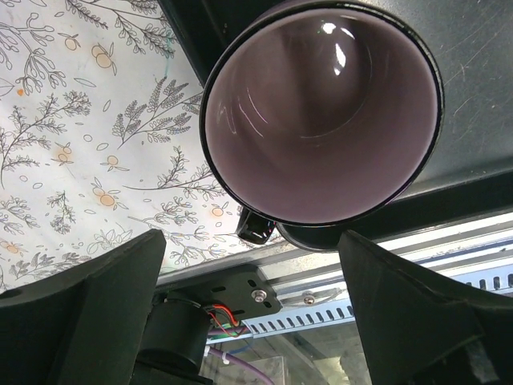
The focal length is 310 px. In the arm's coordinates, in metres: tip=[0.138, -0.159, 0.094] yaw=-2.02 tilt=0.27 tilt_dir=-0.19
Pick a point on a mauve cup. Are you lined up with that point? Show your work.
Mauve cup: at (323, 103)
Where the gripper would land: (252, 218)
Gap right in the picture ≈ 0.039 m
Gap up in the picture ≈ 0.037 m
Picture right, in the arm's axes = (cos(yaw), sin(yaw)) = (cos(-2.02), sin(-2.02)) = (-0.434, -0.901)
Picture up, in the arm's axes = (-sin(yaw), cos(yaw)) = (0.901, -0.434)
Move = gap right × picture right + gap up × picture up = 0.039 × (-0.434, -0.901) + 0.037 × (0.901, -0.434) = (0.016, -0.051) m
New position = tip + move = (0.138, -0.159) + (0.016, -0.051) = (0.154, -0.210) m
Distance to move = √(0.016² + (-0.051)²) = 0.053 m
Lined up (within 0.02 m)? 0.053 ≥ 0.02, so no
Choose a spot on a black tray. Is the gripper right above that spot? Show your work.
Black tray: at (466, 180)
Where the gripper would land: (252, 218)
Gap right in the picture ≈ 0.146 m
Gap up in the picture ≈ -0.014 m (measured parallel to the ground, though from here the point appears above the landing spot)
Picture right, in the arm's axes = (cos(yaw), sin(yaw)) = (cos(-2.02), sin(-2.02)) = (-0.434, -0.901)
Picture up, in the arm's axes = (-sin(yaw), cos(yaw)) = (0.901, -0.434)
Move = gap right × picture right + gap up × picture up = 0.146 × (-0.434, -0.901) + (-0.014) × (0.901, -0.434) = (-0.076, -0.125) m
New position = tip + move = (0.138, -0.159) + (-0.076, -0.125) = (0.062, -0.284) m
Distance to move = √((-0.076)² + (-0.125)²) = 0.146 m
Lined up (within 0.02 m)? 0.146 ≥ 0.02, so no
